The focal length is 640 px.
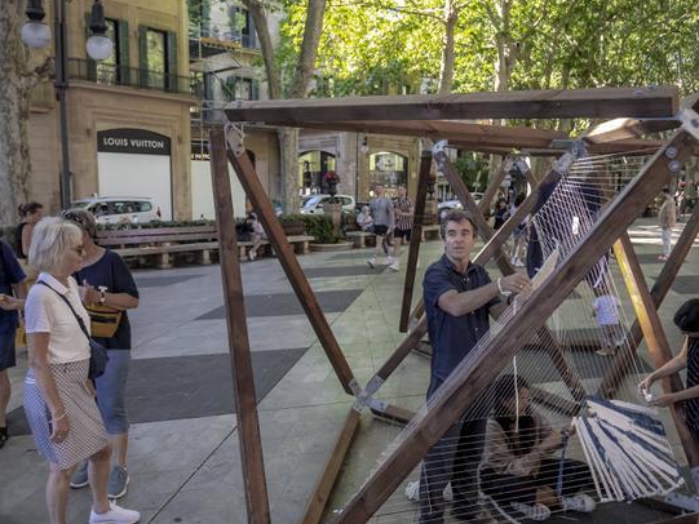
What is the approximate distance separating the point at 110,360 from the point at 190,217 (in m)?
25.4

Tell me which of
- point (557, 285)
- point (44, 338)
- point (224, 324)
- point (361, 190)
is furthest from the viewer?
point (361, 190)

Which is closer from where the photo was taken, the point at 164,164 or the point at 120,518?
the point at 120,518

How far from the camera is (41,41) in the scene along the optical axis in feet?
31.7

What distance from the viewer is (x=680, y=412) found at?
3.47 m

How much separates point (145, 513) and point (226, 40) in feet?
119

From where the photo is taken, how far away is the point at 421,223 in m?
6.79

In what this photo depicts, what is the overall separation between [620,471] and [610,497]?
5.9 inches

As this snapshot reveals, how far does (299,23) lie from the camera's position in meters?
20.8

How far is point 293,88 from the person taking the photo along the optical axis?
16120mm

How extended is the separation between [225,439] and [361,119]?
2.81 m

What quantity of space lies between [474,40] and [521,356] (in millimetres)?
20121

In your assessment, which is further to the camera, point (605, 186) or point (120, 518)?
point (605, 186)

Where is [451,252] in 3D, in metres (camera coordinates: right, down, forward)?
(0.54, -0.05, 3.37)

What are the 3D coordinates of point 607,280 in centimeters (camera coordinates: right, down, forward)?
(180, 13, 436)

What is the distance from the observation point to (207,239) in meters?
15.4

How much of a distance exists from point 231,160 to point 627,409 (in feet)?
8.17

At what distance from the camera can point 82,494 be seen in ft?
12.9

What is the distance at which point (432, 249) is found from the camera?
665 inches

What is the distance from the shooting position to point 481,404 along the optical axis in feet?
10.7

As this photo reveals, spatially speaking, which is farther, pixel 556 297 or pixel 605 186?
pixel 605 186

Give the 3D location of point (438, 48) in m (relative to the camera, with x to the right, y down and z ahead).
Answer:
(3.27, -7.80, 23.33)

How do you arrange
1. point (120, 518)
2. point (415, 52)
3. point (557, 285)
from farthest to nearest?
point (415, 52) → point (120, 518) → point (557, 285)
